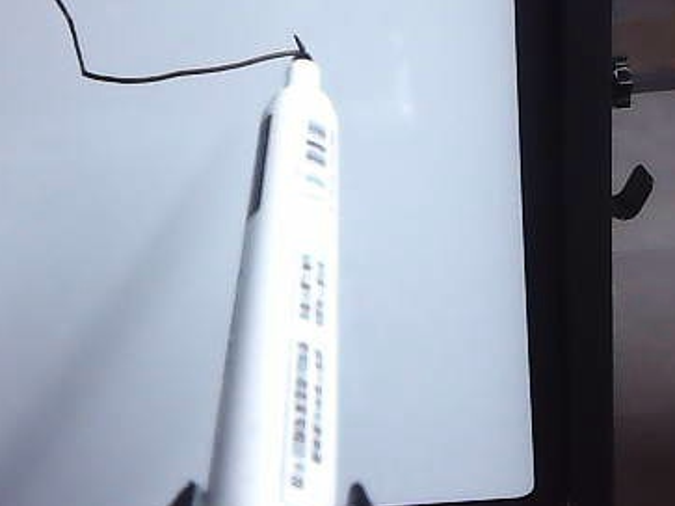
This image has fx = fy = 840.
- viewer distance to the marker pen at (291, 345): 4in.
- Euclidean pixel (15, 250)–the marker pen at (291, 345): 13in.
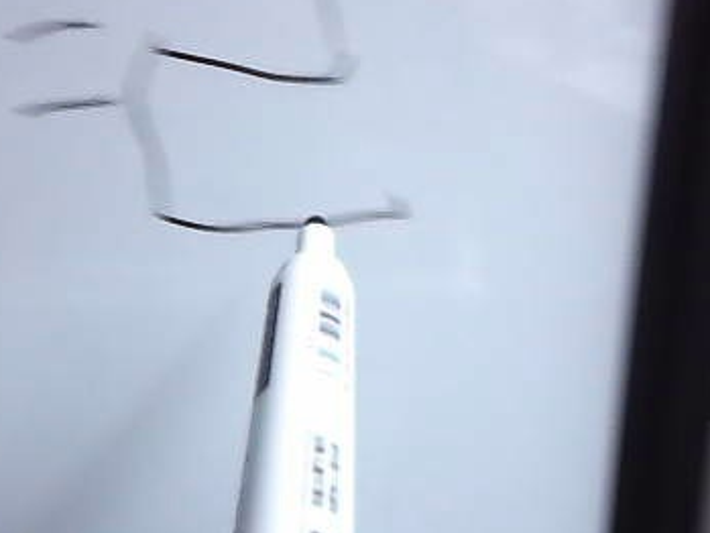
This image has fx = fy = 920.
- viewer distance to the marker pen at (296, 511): 4in.
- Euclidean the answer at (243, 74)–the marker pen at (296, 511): 11in.
